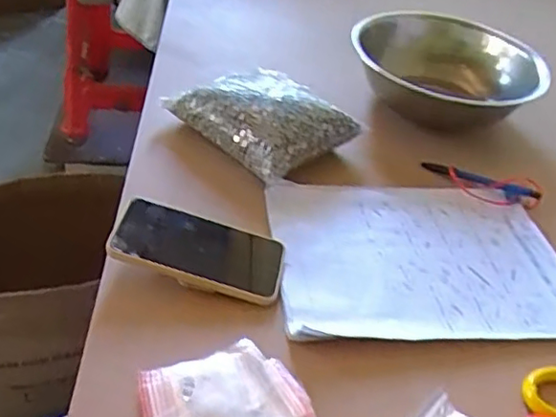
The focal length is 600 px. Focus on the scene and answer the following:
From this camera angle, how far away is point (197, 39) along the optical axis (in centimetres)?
95.1

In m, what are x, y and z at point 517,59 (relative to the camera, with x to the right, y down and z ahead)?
(0.329, -0.205, 0.835)

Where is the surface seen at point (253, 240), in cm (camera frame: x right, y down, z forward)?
(-2.4, 3.1, 58.6)

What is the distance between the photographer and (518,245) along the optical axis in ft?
2.112

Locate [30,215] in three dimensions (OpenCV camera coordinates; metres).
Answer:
(-0.483, 0.014, 1.165)

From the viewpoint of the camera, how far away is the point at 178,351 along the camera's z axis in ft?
1.618

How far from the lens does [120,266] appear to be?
0.537 metres

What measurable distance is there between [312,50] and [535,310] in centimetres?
56.4

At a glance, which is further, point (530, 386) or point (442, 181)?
point (442, 181)

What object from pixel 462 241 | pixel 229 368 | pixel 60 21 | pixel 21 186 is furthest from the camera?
pixel 60 21

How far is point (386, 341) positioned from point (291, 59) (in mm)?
585

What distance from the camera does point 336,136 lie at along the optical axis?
72.1cm

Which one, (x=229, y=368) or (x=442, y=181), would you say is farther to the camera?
(x=442, y=181)

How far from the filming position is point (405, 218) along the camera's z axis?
0.658m

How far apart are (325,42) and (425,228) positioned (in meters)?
0.447

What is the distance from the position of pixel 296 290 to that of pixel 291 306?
2.9cm

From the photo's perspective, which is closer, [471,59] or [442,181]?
[442,181]

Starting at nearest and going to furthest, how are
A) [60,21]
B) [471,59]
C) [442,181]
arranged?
1. [442,181]
2. [471,59]
3. [60,21]

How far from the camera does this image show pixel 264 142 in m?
0.651

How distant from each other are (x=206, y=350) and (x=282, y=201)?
0.689ft

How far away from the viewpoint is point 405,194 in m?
0.678

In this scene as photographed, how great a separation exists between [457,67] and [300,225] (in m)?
0.418

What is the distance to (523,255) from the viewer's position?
2.077ft
